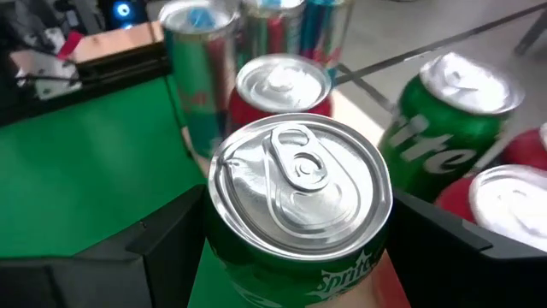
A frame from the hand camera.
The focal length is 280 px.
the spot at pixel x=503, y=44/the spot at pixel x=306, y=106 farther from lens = spot at pixel x=503, y=44
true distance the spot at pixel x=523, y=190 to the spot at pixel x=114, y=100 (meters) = 0.44
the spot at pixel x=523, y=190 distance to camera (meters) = 0.12
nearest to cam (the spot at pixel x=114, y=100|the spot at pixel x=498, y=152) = spot at pixel x=498, y=152
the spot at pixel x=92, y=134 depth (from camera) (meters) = 0.35
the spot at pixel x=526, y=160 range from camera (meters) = 0.15
